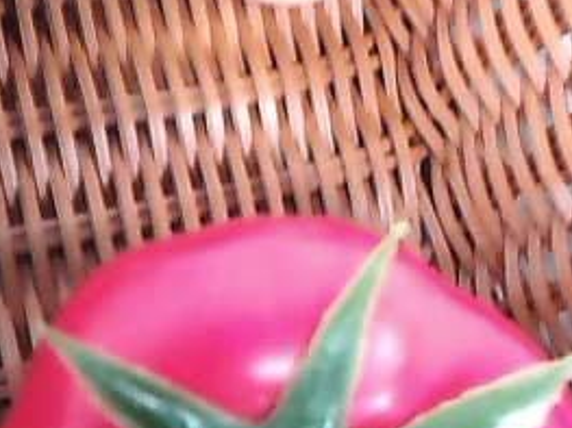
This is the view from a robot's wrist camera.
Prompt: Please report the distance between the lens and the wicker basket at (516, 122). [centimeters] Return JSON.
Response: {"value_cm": 16.9}

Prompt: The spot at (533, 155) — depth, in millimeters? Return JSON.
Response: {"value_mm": 166}

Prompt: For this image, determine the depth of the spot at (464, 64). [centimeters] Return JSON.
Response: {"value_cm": 17.8}

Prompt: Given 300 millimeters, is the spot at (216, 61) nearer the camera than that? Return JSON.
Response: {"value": true}

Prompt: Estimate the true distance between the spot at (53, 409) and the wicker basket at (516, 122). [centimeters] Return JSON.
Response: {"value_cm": 9.9}

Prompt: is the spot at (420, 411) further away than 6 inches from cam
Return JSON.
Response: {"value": false}

